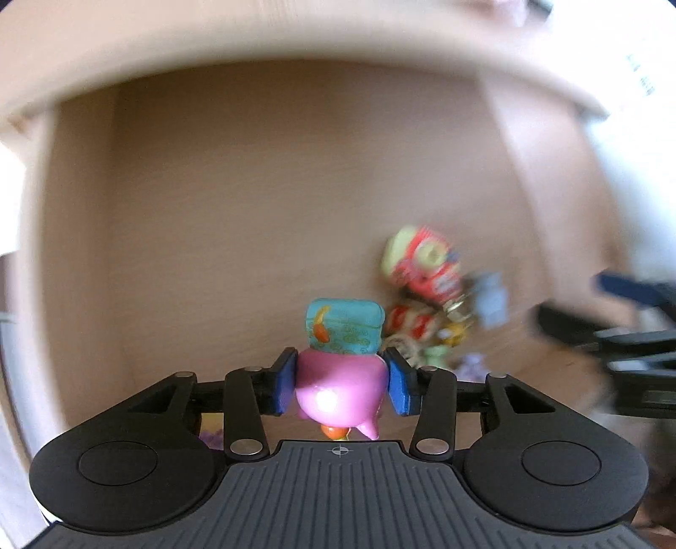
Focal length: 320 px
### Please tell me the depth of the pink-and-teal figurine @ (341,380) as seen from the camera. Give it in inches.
4.6 inches

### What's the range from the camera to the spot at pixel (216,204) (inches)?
8.3 inches

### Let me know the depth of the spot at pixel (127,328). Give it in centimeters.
18.2 centimeters

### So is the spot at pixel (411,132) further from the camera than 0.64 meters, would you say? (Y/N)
N

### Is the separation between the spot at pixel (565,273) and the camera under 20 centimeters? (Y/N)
N

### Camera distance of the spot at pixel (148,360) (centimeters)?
18.5 centimeters

